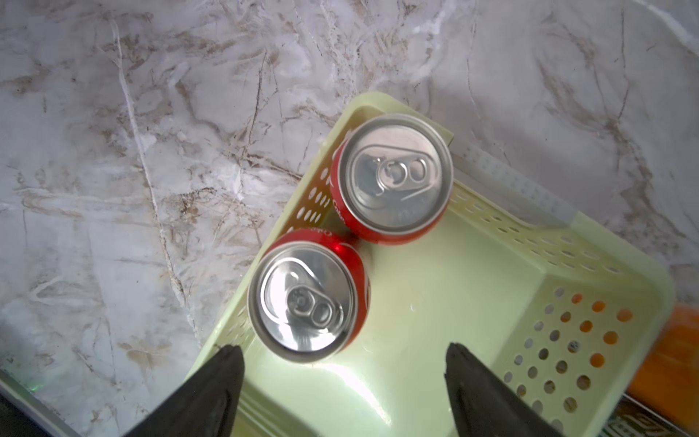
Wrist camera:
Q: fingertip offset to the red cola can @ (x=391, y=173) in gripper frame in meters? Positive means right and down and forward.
[0.022, -0.052, 0.053]
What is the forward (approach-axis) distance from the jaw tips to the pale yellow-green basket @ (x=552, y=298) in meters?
0.087
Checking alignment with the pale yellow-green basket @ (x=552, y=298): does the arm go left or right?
right
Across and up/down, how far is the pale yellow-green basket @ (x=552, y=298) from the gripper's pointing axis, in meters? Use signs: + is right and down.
[0.165, 0.053]
